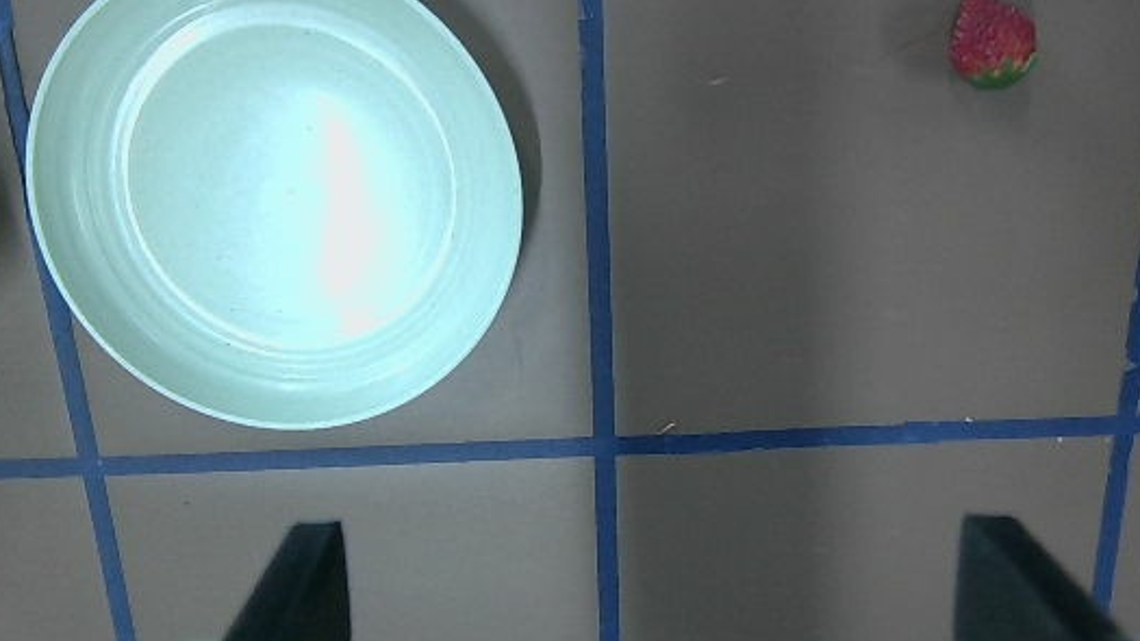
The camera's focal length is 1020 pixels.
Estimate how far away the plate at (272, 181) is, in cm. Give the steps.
Real size ≈ 19.8 cm
Edges: (27, 184), (520, 184)
Size in the image = 520 - 27 = 493 px
Depth = focal length * real size / size in the image = 1020 * 19.8 / 493 = 41.0 cm
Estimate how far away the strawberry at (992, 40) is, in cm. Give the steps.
Real size ≈ 3.2 cm
Edges: (970, 81), (1012, 5)
Size in the image = sqrt((1012 - 970)^2 + (81 - 5)^2) = 87 px
Depth = focal length * real size / size in the image = 1020 * 3.2 / 87 = 37.5 cm
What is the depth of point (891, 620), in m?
0.50
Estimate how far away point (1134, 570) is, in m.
0.49
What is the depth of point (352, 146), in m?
0.42
